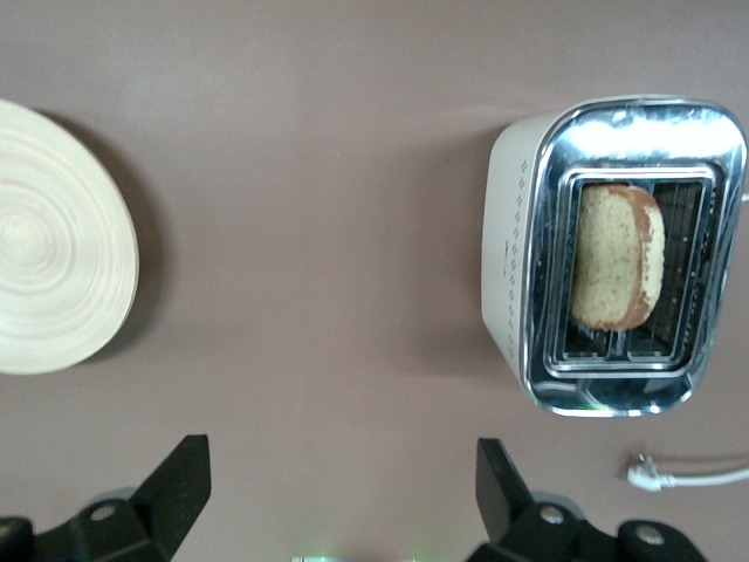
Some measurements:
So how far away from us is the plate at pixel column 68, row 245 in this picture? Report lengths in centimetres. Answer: The distance between the lens and the plate at pixel column 68, row 245 is 48.1 centimetres.
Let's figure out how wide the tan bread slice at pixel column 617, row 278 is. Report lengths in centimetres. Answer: Width-wise, the tan bread slice at pixel column 617, row 278 comes in at 6.1 centimetres.
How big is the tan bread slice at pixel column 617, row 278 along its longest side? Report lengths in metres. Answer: The overall length of the tan bread slice at pixel column 617, row 278 works out to 0.103 metres.
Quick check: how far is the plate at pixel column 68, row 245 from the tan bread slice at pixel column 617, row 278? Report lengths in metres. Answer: Taking depth into account, the plate at pixel column 68, row 245 and the tan bread slice at pixel column 617, row 278 are 0.528 metres apart.
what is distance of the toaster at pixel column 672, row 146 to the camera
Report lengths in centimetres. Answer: The range from the camera to the toaster at pixel column 672, row 146 is 31.3 centimetres.
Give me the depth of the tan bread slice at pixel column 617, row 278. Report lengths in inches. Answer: The camera sees the tan bread slice at pixel column 617, row 278 at a depth of 12.4 inches.
